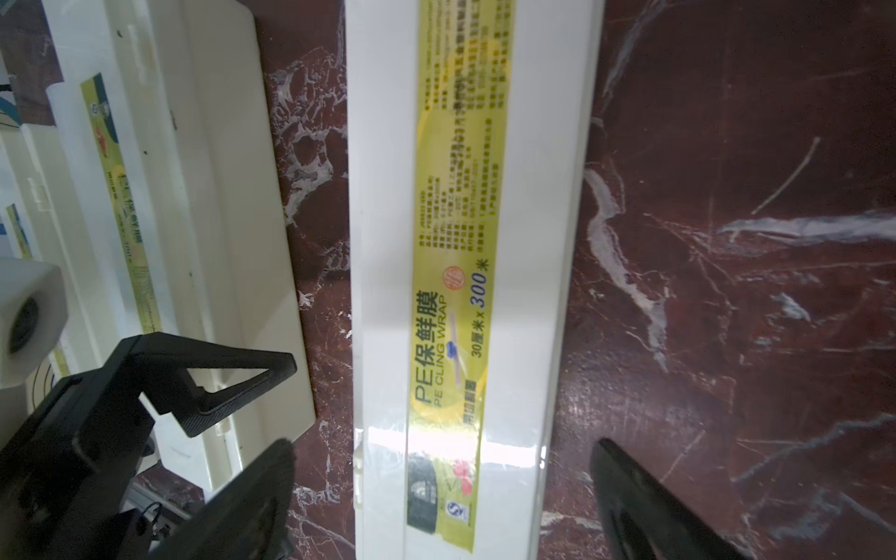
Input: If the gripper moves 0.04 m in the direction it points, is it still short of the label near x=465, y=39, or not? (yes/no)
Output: Yes.
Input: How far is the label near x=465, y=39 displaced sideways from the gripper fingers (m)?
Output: Roughly 0.006 m to the right for the label near x=465, y=39.
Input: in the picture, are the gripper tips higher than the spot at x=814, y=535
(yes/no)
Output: Yes.
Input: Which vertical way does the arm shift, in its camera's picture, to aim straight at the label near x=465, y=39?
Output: Needs to go up.
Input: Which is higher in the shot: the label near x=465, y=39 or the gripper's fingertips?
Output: In the shot, the label near x=465, y=39 appears higher than the gripper's fingertips.
